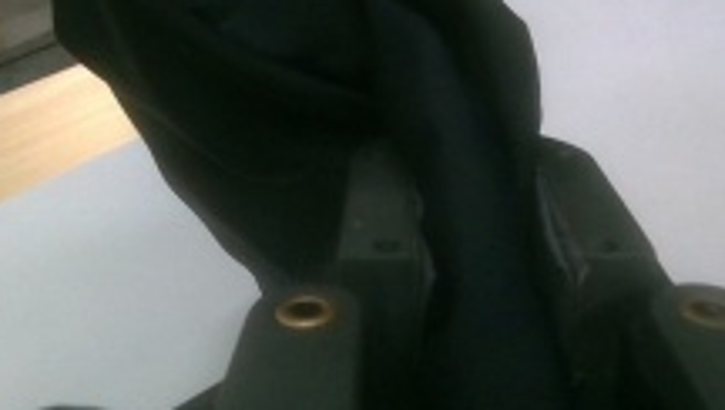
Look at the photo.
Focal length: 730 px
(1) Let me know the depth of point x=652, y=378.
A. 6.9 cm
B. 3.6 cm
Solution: A. 6.9 cm
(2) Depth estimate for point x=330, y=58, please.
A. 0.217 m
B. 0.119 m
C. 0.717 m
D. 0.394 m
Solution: B. 0.119 m
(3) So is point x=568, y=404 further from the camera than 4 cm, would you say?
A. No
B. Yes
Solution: B. Yes
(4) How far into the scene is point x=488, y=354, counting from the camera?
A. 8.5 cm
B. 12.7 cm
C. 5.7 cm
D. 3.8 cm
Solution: A. 8.5 cm
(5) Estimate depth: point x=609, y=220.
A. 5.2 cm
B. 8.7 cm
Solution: B. 8.7 cm
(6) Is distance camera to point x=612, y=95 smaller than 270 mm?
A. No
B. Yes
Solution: A. No
